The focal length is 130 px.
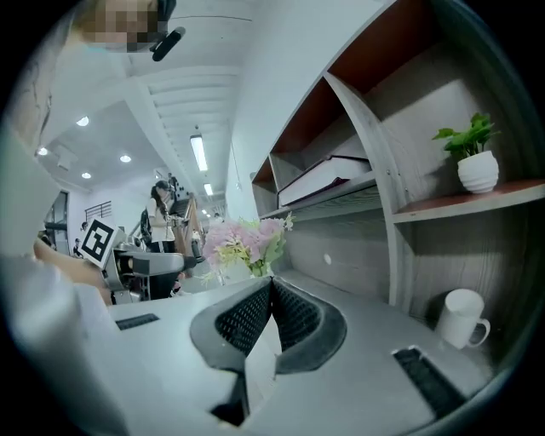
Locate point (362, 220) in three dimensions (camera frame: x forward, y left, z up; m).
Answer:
(0.306, -0.242, -0.012)

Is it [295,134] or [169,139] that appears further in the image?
[169,139]

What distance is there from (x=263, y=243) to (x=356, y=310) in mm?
357

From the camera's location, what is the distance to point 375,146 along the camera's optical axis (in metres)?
0.148

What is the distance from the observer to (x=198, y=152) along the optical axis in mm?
1902

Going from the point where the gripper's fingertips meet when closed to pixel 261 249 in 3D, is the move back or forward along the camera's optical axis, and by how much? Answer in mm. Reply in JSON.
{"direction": "forward", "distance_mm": 90}

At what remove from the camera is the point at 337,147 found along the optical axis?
1.043ft

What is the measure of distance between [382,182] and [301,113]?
25.3cm

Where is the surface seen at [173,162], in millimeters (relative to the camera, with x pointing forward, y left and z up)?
(2112, 2014, 1102)

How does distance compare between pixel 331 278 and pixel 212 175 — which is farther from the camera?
pixel 212 175

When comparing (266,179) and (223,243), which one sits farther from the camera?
(266,179)

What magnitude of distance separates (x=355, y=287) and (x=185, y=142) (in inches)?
116.83

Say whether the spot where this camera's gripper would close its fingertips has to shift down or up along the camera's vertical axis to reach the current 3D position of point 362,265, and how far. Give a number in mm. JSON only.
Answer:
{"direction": "down", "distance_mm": 92}

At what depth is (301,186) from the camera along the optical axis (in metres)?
0.282

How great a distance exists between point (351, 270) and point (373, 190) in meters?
0.263

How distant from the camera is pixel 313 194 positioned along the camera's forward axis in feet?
0.882

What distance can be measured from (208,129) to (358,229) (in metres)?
2.555

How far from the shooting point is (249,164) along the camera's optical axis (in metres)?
1.159

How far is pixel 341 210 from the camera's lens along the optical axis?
35.4 cm

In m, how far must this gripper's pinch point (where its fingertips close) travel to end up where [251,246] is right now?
0.077

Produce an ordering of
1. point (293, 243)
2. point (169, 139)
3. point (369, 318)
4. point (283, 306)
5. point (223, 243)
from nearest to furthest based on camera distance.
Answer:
point (283, 306)
point (223, 243)
point (369, 318)
point (293, 243)
point (169, 139)

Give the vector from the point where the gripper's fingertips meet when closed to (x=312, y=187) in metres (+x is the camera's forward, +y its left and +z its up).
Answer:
(0.141, -0.087, 0.111)

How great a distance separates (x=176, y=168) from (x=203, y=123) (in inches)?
49.98

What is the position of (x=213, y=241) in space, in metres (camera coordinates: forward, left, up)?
(0.172, 0.085, -0.036)

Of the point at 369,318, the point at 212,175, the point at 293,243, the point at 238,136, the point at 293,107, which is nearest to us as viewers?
the point at 369,318

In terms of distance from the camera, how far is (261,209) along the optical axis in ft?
2.335

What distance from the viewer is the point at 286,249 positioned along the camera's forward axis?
72.7 centimetres
